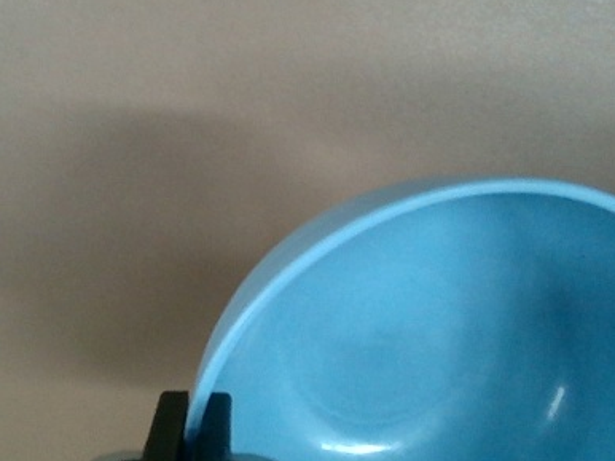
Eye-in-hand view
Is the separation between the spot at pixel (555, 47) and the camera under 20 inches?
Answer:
yep
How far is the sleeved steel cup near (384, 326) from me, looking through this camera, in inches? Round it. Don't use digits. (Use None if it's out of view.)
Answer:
None
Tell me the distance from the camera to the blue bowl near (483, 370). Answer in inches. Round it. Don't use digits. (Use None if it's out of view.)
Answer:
eight inches
